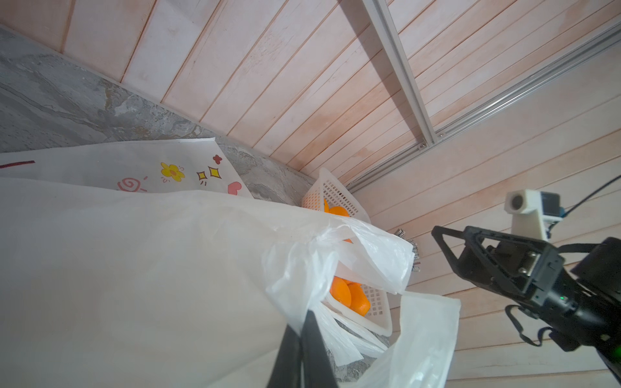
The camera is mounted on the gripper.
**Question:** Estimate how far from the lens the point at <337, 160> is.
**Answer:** The range from the camera to the point at <337, 160> is 745 millimeters.

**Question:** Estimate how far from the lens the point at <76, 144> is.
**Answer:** The range from the camera to the point at <76, 144> is 272 millimeters.

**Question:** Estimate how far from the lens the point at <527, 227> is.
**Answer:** The range from the camera to the point at <527, 227> is 274 millimeters.

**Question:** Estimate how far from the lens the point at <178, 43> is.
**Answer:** The range from the camera to the point at <178, 43> is 355 millimeters.

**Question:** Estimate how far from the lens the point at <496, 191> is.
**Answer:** The range from the camera to the point at <496, 191> is 640 millimeters.

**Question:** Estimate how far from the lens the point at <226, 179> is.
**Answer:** The range from the camera to the point at <226, 179> is 432 millimeters.

